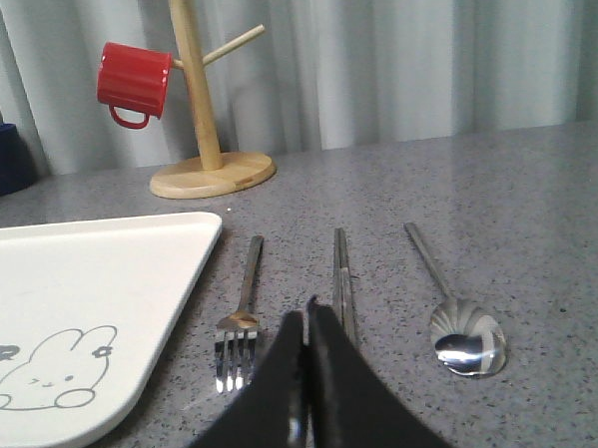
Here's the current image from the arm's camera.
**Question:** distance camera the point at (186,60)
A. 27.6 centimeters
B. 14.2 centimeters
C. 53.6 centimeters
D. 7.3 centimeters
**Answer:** C. 53.6 centimeters

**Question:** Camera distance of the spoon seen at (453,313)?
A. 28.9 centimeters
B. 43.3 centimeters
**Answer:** A. 28.9 centimeters

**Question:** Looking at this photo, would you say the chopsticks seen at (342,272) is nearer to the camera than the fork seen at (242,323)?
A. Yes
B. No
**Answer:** B. No

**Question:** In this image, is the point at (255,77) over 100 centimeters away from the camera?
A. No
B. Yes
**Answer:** A. No

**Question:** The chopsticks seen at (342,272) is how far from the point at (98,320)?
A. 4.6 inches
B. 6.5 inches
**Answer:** B. 6.5 inches

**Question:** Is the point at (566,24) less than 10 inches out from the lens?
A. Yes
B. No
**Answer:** B. No

